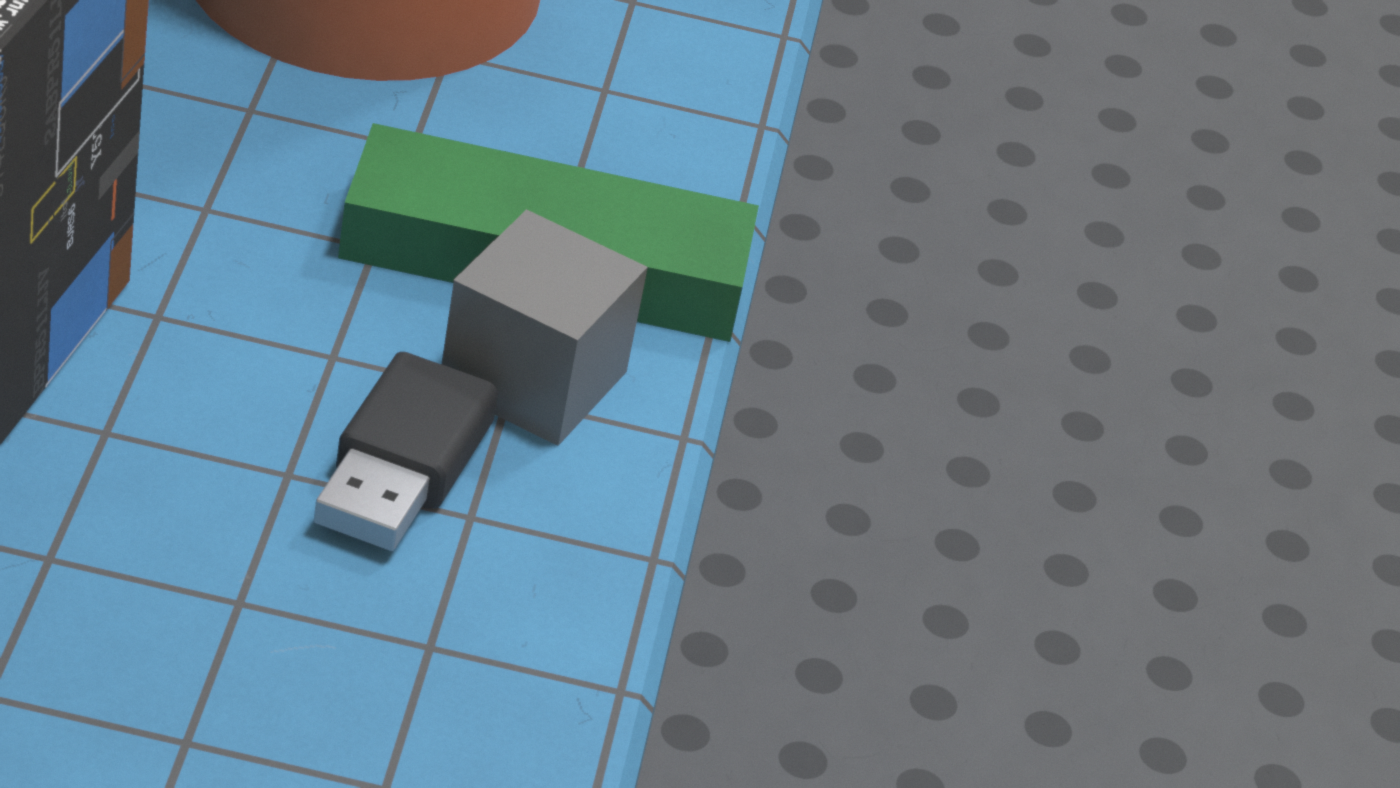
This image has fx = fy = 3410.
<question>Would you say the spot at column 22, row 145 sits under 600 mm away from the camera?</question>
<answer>Yes</answer>
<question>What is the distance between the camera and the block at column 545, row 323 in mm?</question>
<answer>478 mm</answer>
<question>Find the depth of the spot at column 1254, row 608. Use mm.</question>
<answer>1724 mm</answer>
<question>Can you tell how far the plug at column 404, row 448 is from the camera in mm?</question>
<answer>472 mm</answer>
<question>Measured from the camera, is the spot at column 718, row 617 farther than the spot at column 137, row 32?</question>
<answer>Yes</answer>
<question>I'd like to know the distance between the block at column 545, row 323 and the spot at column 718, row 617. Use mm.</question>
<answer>1186 mm</answer>
